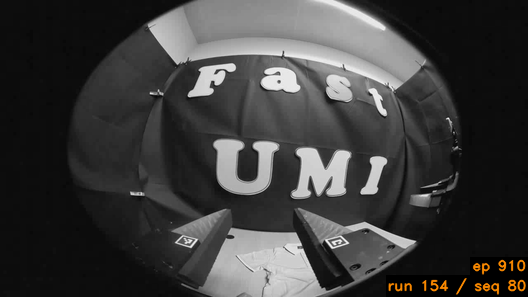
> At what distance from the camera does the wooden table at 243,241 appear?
Roughly 581 mm.
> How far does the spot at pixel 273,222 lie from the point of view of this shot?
682 mm from the camera.
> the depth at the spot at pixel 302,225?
It's roughly 104 mm from the lens.
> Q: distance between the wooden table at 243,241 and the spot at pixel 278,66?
They're about 1278 mm apart.
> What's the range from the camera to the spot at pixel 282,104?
Somewhere near 689 mm.
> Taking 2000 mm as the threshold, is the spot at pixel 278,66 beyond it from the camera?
no
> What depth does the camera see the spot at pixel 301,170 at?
Approximately 666 mm.
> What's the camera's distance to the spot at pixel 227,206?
Somewhere near 660 mm.
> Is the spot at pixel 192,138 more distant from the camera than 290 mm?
yes
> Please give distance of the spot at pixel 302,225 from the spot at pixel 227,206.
666 mm or so.
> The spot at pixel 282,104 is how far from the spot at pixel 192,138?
I get 534 mm.
